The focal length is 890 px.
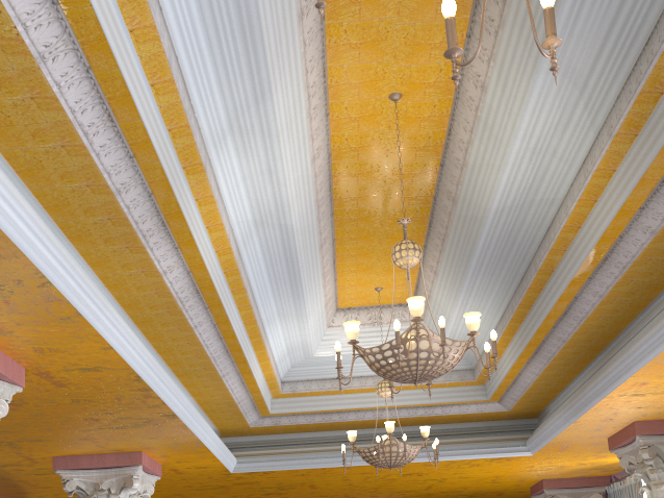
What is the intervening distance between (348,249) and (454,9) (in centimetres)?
650

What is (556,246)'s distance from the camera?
7268mm

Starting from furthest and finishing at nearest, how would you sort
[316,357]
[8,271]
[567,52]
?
[316,357], [567,52], [8,271]

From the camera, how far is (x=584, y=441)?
10852 mm

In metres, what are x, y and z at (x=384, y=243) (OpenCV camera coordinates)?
(0.52, -0.04, 9.16)

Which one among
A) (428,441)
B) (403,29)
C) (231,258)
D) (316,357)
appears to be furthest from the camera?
(428,441)

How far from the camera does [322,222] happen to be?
26.9 feet

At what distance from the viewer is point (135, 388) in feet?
23.2

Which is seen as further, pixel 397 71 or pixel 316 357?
pixel 316 357

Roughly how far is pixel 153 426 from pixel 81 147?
14.6 ft

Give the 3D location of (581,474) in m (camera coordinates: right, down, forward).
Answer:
(3.92, 3.50, 13.86)

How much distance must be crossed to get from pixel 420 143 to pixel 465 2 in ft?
5.40

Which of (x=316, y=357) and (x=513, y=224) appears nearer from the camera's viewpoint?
(x=513, y=224)

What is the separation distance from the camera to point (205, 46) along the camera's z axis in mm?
5075

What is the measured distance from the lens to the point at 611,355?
8.75 metres

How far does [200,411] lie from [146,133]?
6243 mm

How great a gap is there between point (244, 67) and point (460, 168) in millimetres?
2560

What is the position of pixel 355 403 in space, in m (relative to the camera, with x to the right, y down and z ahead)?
(0.31, 1.97, 11.40)

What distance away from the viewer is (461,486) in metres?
14.4

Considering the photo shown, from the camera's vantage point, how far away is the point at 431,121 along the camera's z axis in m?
7.07

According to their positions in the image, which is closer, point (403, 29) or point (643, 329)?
point (403, 29)

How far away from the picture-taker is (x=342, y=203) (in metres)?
8.25

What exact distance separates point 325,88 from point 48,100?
258 centimetres
